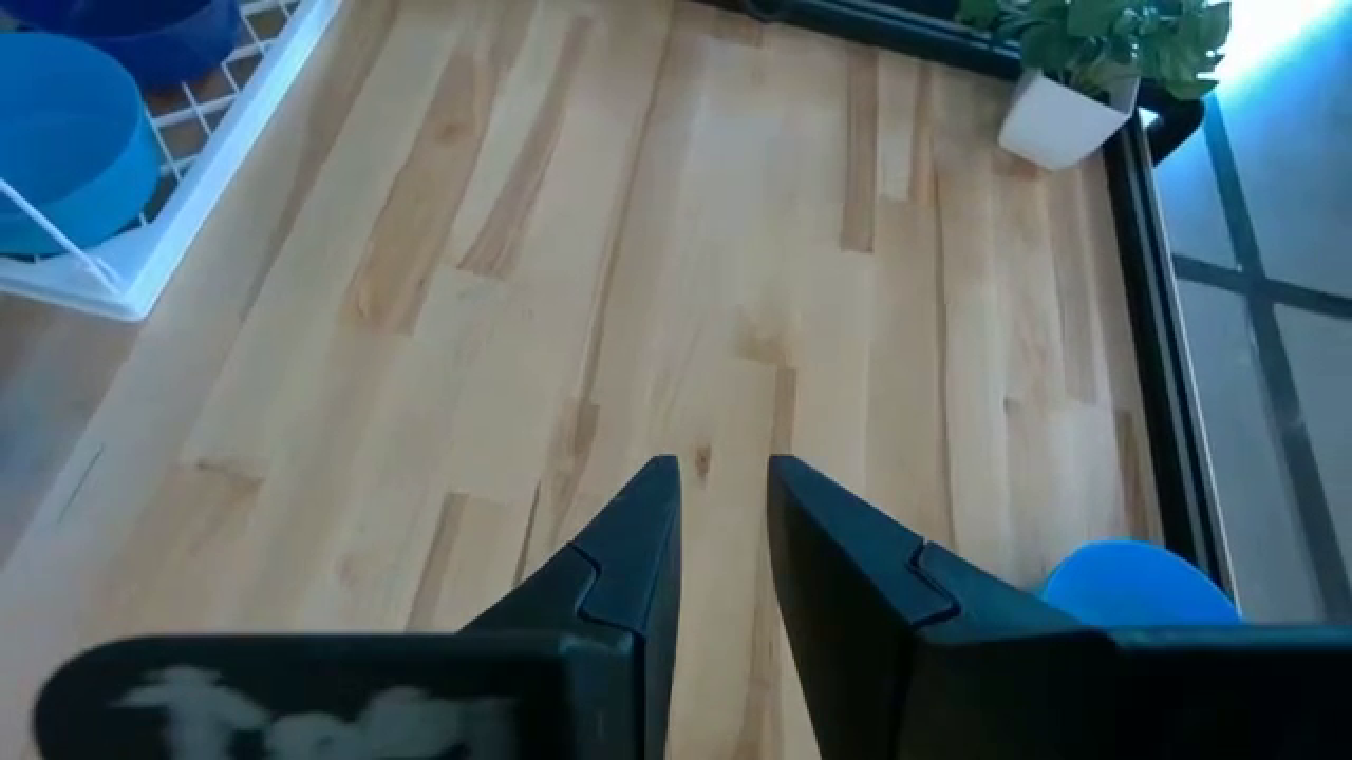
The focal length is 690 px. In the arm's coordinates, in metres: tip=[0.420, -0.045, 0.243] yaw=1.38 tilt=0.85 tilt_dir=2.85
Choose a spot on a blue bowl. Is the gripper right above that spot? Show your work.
Blue bowl: pixel (77, 138)
Where the gripper would land: (632, 654)
Offset right in the image ≈ -0.298 m
Offset up in the image ≈ 0.236 m
Image right, in the arm's axes = (cos(yaw), sin(yaw)) = (cos(1.38), sin(1.38)) = (0.190, 0.982)
Image up, in the arm's axes = (-sin(yaw), cos(yaw)) = (-0.982, 0.190)
Move = offset right × image right + offset up × image up = -0.298 × (0.190, 0.982) + 0.236 × (-0.982, 0.190) = (-0.288, -0.248) m
Goal = tip + move = (0.420, -0.045) + (-0.288, -0.248) = (0.132, -0.293) m
Distance to move = √((-0.288)² + (-0.248)²) = 0.380 m
Lined up (within 0.02 m)? 0.380 ≥ 0.02, so no
